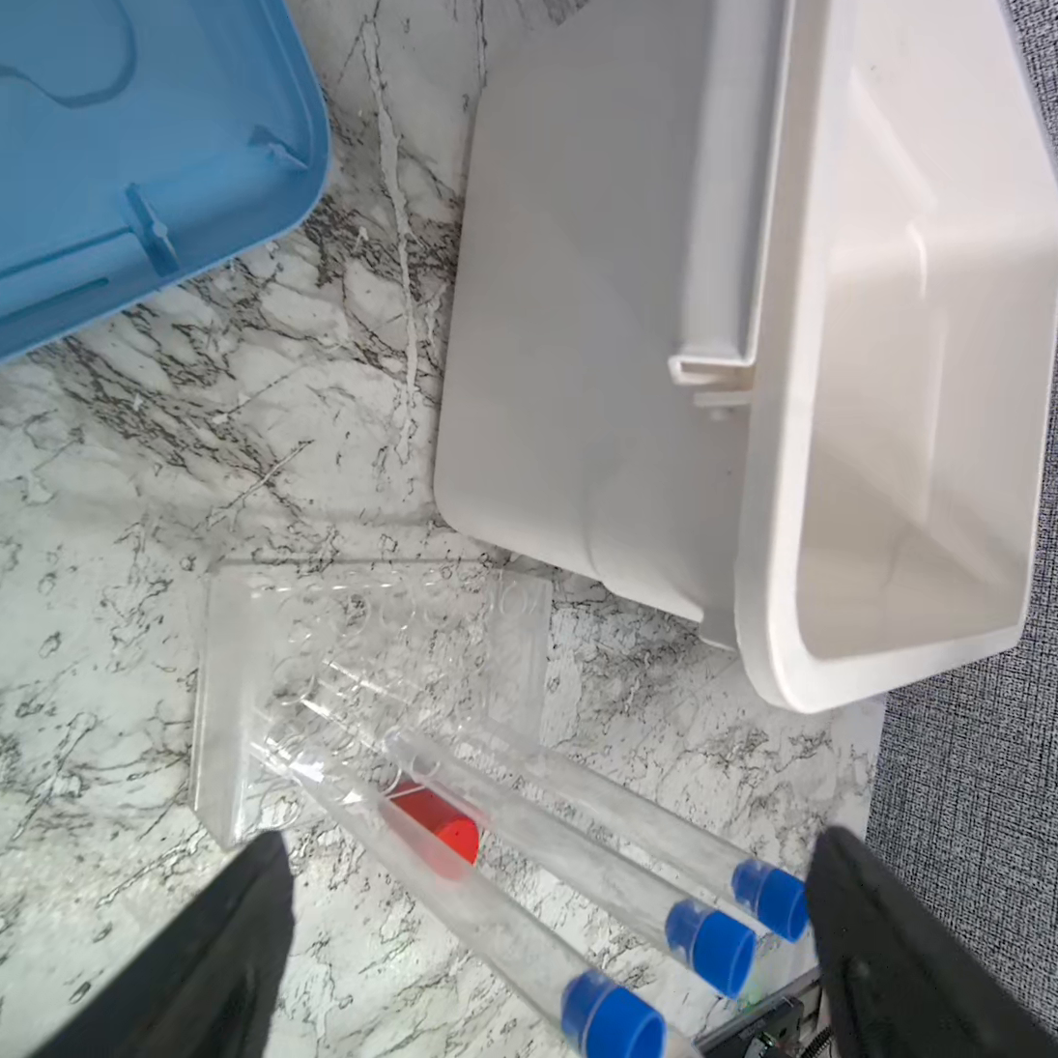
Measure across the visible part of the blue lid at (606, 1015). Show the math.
True size ≈ 2.1 cm
Edge pixels: (561, 1015), (660, 1015)
Apparent size = 660 - 561 = 99 px
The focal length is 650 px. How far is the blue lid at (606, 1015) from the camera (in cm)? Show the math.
Depth = focal length · true size / apparent size = 650 · 2.1 / 99 = 13.8 cm
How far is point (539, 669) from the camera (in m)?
0.34
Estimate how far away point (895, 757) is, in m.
0.79
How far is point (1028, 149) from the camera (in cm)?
31.7
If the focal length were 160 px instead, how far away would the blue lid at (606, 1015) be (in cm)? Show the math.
Depth = focal length · true size / apparent size = 160 · 2.1 / 99 = 3.4 cm
